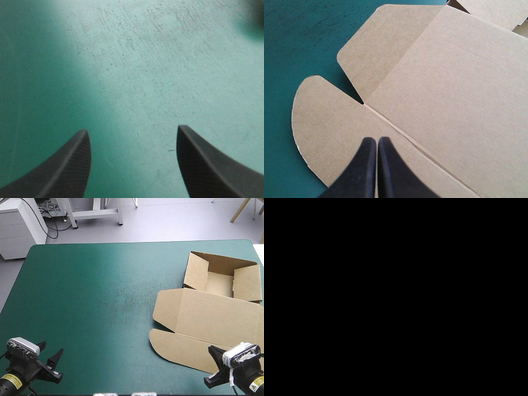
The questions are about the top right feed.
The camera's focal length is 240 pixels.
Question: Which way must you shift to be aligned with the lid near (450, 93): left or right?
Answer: right

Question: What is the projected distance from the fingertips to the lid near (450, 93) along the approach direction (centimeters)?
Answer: 17.0 cm

